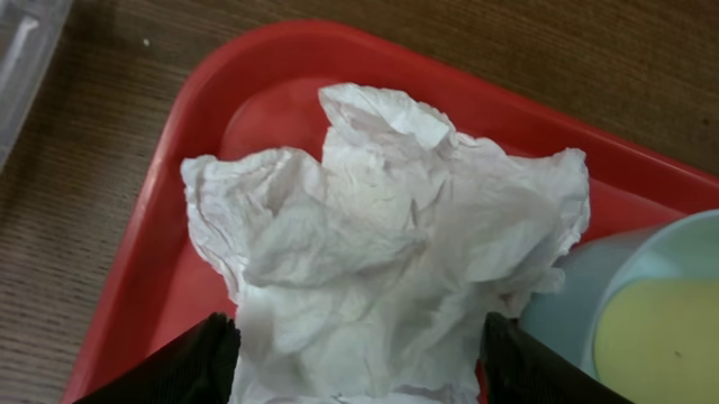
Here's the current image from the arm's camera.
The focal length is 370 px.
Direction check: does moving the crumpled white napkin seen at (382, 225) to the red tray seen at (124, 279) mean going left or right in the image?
left
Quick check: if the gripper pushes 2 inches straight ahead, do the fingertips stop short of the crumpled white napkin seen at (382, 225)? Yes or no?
no
